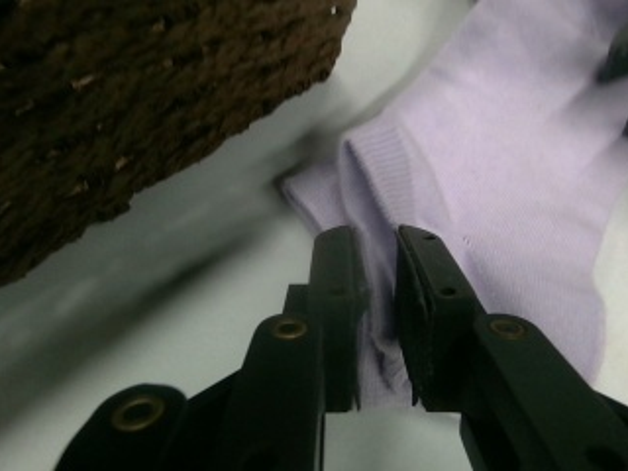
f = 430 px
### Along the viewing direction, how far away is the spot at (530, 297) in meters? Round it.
0.10 m

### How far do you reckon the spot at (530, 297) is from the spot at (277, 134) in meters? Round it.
0.09 m

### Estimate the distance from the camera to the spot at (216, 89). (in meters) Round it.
0.10 m

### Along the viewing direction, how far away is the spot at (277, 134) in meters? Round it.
0.13 m

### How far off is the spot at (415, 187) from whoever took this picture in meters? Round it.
0.11 m

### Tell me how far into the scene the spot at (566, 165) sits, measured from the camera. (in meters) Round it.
0.13 m

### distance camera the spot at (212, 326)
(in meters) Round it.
0.11 m

